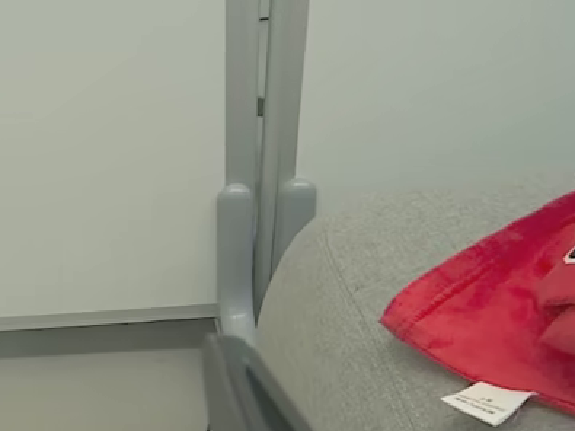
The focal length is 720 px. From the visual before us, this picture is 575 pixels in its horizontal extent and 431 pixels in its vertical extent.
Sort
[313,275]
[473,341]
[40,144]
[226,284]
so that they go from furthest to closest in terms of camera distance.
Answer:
[226,284], [40,144], [313,275], [473,341]

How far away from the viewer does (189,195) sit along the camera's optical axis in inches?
32.61

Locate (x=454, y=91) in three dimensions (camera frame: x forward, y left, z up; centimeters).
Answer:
(83.9, -15.9, 12.3)

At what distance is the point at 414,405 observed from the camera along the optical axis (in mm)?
386

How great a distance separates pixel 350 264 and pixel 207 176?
1.148 feet

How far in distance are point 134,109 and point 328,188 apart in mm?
232

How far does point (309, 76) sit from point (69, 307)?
1.247 feet

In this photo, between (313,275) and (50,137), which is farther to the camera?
(50,137)

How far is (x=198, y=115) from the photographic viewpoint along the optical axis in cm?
79.1

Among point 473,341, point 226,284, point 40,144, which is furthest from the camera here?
point 226,284

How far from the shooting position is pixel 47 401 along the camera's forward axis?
0.824m

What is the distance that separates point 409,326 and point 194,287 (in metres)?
0.515

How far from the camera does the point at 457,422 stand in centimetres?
36.7

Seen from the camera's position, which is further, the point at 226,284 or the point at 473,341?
the point at 226,284

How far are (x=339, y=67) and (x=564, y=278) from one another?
48.0cm

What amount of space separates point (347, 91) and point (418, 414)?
48.7 centimetres

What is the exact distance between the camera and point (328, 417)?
16.65 inches

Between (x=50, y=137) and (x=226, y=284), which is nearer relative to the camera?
(x=50, y=137)

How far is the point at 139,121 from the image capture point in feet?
2.553

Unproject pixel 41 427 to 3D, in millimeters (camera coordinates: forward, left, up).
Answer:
(782, 272, -246)

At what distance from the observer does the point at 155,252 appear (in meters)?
0.851

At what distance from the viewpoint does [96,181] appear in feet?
2.607

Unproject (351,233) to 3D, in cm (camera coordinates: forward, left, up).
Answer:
(53.8, -4.1, -1.4)
